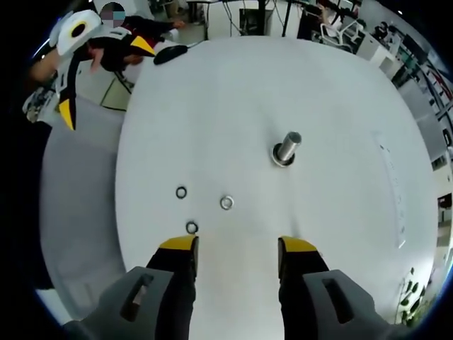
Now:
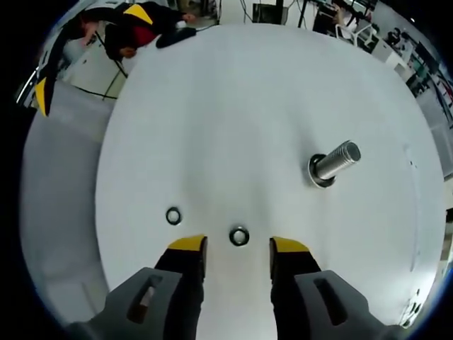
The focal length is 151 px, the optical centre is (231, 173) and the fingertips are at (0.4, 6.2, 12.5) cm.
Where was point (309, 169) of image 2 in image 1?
[273, 153]
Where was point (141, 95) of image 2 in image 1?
[147, 108]
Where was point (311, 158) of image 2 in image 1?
[273, 145]
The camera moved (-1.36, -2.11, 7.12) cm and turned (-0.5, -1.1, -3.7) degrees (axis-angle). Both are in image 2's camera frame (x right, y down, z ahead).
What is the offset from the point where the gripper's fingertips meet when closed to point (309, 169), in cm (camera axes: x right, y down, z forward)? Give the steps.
Match in image 1: (273, 153)
Lens distortion: too large to triangulate
Estimated depth ≈ 13.2 cm
Right of the camera ≈ 7.5 cm
Down from the camera ≈ -0.3 cm
From the fingertips = (right, down, depth) − fingertips = (7.5, -0.3, 13.2) − (0.4, 6.2, 12.5) = (7.1, -6.5, 0.7) cm
Between the fingers? no
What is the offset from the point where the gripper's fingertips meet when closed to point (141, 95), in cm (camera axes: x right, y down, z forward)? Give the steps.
Match in image 1: (147, 108)
Lens distortion: too large to triangulate
Estimated depth ≈ 19.7 cm
Right of the camera ≈ -15.3 cm
Down from the camera ≈ -13.2 cm
From the fingertips = (right, down, depth) − fingertips = (-15.3, -13.2, 19.7) − (0.4, 6.2, 12.5) = (-15.7, -19.4, 7.2) cm
Between the fingers? no
